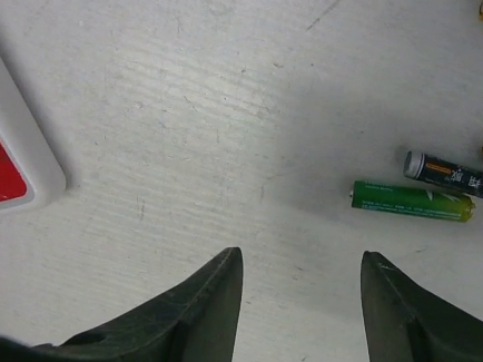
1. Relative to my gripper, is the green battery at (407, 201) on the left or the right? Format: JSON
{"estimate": "right"}
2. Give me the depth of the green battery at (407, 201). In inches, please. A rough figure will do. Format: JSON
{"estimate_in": 6}
